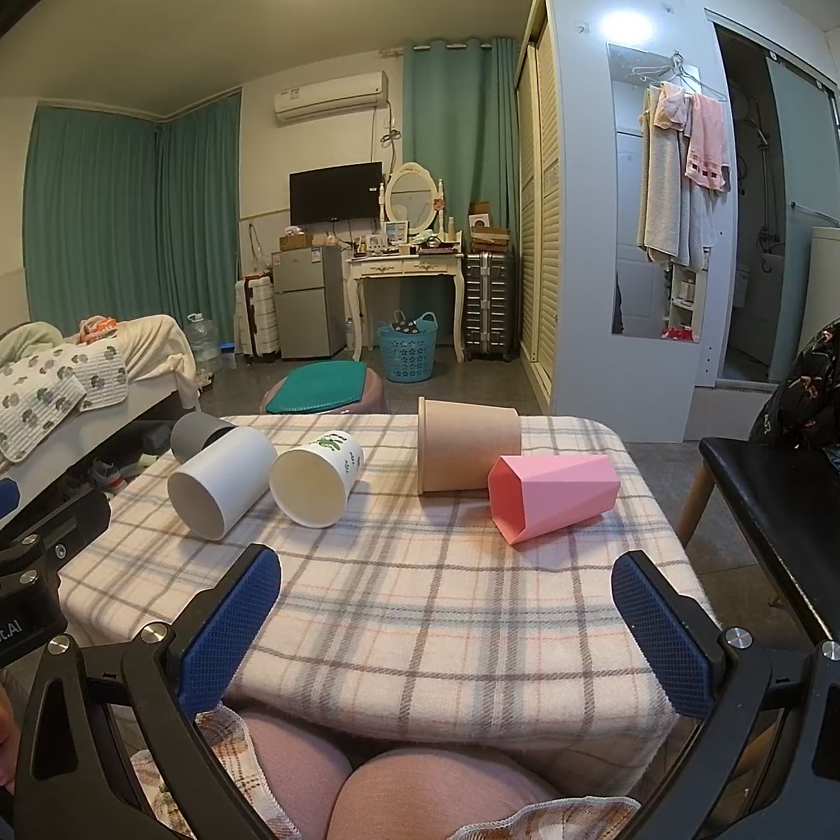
The horizontal direction the brown cup must move in the image to reach the green cushion located at column 320, row 386 is left.
Relative to the brown cup, the green cushion located at column 320, row 386 in camera depth is farther.
